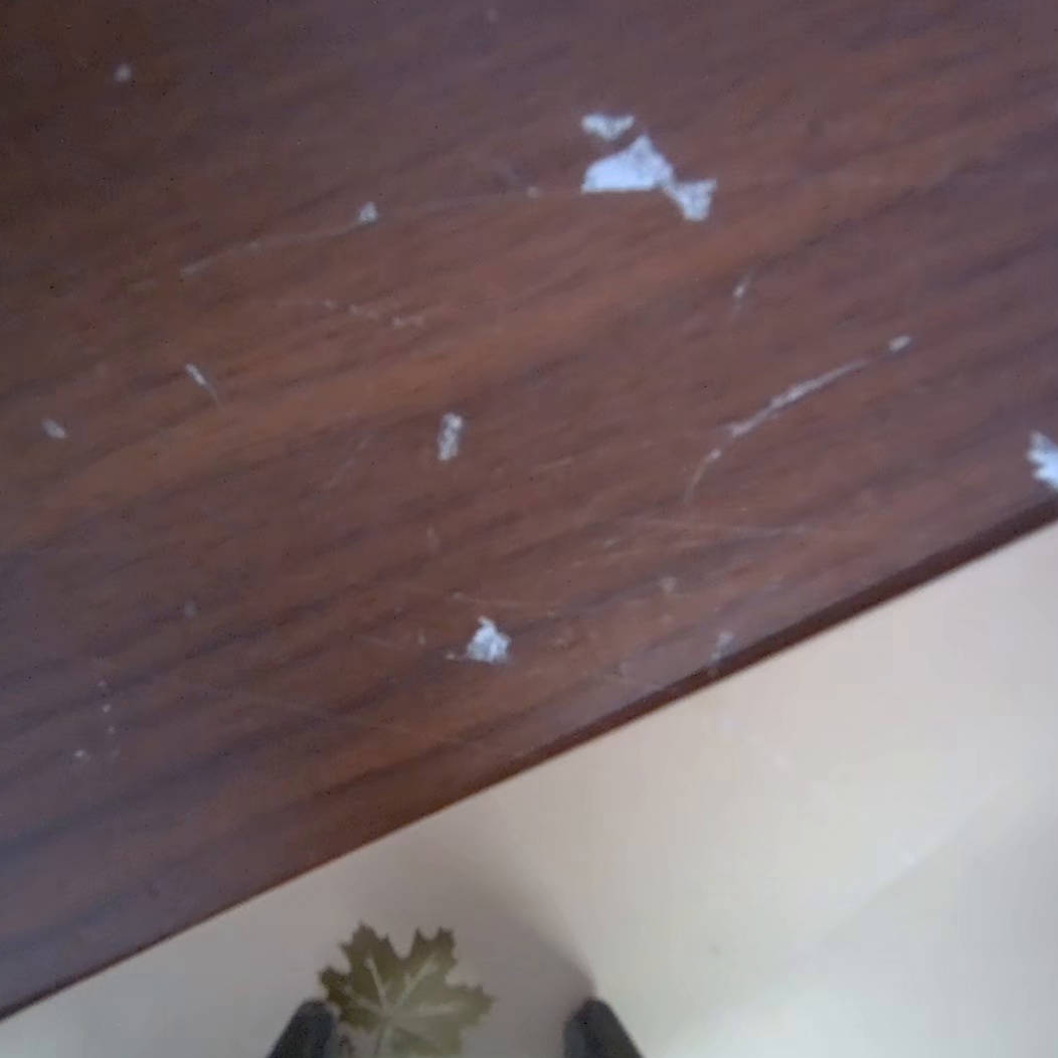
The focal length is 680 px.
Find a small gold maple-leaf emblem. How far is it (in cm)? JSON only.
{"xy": [405, 1013], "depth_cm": 9.2}
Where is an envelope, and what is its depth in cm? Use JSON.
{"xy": [855, 870], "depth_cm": 9.1}
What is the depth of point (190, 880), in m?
0.091
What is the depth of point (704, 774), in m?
0.088
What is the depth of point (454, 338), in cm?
8.0
